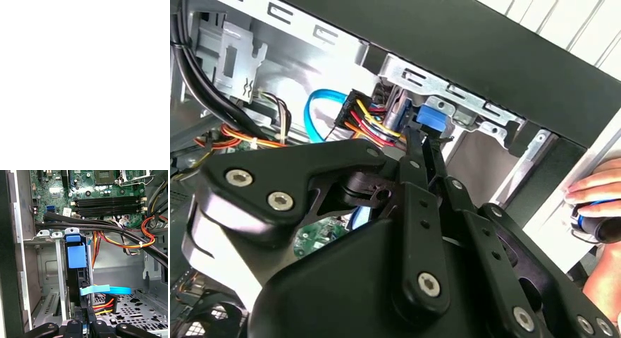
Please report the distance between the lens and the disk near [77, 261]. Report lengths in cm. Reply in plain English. The range from the camera to the disk near [77, 261] is 16.8 cm.
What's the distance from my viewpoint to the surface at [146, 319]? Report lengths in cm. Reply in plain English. The photo places the surface at [146, 319] at a depth of 21.6 cm.
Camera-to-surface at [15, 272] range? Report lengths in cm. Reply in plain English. In camera coordinates, the surface at [15, 272] has a depth of 14.7 cm.
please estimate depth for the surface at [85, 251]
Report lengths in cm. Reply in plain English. The estimated depth of the surface at [85, 251] from the camera is 17.1 cm.
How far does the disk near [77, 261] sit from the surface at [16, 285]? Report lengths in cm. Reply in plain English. The estimated distance from the disk near [77, 261] to the surface at [16, 285] is 7.3 cm.
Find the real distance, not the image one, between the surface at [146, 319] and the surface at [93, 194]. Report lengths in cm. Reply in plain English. The estimated distance from the surface at [93, 194] to the surface at [146, 319] is 25.8 cm.
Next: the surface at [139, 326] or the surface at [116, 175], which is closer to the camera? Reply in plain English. Depth-wise, of the surface at [139, 326] and the surface at [116, 175], the nearer is the surface at [139, 326].
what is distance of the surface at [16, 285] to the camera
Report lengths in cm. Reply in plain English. The distance from the camera to the surface at [16, 285] is 14.7 cm.
